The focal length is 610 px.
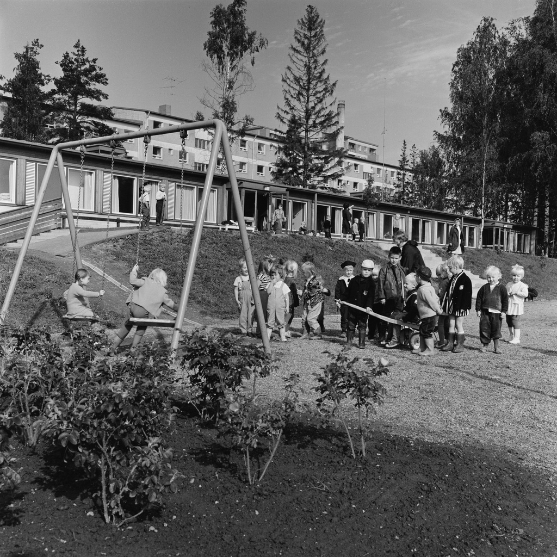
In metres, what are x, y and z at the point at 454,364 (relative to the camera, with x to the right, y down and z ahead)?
(2.47, 1.20, 8.53)

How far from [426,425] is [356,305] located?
4.28m

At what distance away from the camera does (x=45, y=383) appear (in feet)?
15.1

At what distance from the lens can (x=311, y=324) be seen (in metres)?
10.6

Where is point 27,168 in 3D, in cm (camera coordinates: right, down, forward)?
(-956, -417, 2309)

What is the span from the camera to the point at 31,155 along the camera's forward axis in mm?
23156

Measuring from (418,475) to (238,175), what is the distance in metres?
58.1

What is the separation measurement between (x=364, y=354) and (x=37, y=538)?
6.29m

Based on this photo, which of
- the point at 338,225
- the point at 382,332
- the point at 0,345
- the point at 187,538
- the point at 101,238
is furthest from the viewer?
the point at 338,225

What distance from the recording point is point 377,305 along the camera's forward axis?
10047 mm

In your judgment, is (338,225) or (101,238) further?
(338,225)

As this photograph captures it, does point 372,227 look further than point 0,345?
Yes

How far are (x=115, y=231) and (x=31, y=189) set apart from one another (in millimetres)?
5033

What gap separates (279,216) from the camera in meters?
30.1

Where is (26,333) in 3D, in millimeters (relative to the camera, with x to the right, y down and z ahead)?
(-2302, 500, 5551)

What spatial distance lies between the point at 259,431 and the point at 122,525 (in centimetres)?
95

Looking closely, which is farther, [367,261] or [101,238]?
[101,238]

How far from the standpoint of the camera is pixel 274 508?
3508 millimetres

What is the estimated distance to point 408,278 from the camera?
999cm

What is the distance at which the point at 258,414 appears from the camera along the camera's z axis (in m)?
3.99

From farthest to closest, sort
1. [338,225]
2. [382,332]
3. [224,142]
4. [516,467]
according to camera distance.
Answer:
[338,225] > [382,332] > [224,142] > [516,467]

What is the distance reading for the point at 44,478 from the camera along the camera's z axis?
3.82 metres

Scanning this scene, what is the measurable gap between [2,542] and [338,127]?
51723 millimetres
